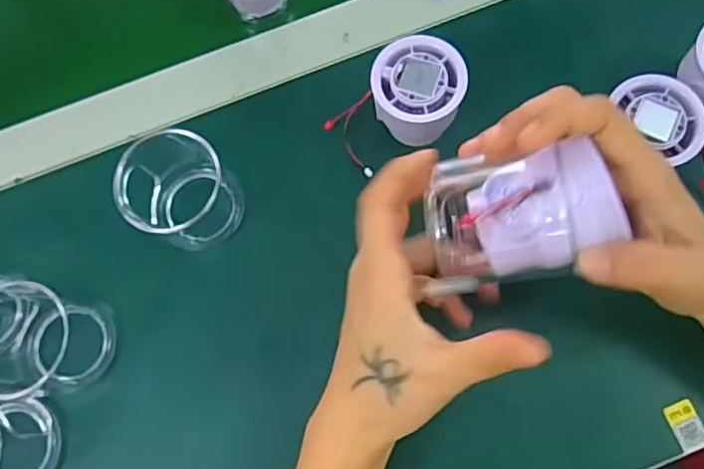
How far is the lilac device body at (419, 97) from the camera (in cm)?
35.9
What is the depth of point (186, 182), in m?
0.33
